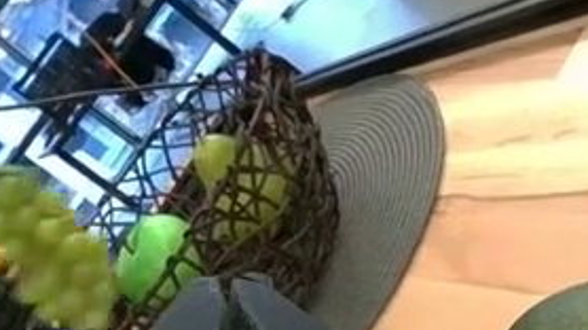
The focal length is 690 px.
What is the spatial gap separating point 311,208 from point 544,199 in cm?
14.0

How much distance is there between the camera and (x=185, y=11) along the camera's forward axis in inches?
172.45

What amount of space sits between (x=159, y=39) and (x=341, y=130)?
3.888 m

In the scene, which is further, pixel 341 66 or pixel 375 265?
pixel 341 66

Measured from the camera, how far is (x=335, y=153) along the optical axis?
58.5 centimetres

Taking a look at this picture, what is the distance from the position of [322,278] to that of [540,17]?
21.6cm

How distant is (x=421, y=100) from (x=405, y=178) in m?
0.081

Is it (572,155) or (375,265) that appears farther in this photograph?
(375,265)

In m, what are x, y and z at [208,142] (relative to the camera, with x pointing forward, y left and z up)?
(0.508, 0.065, 0.016)

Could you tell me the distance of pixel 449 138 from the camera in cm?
46.8

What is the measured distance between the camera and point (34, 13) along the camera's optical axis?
407.9 cm

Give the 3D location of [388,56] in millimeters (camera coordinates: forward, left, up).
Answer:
(607, -76, 91)

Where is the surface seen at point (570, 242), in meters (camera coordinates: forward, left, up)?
(0.330, -0.121, -0.035)

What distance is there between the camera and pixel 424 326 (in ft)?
1.203

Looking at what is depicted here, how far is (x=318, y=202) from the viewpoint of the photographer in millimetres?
455

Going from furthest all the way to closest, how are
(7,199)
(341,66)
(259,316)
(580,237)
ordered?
(341,66)
(7,199)
(580,237)
(259,316)

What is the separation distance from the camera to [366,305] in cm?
41.2

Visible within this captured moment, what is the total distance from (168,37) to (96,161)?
91.2cm

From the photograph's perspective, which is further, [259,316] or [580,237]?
[580,237]

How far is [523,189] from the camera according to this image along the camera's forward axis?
38.0cm

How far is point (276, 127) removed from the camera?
1.474 ft

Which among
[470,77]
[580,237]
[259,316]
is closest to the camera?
[259,316]

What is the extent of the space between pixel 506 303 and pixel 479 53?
229mm
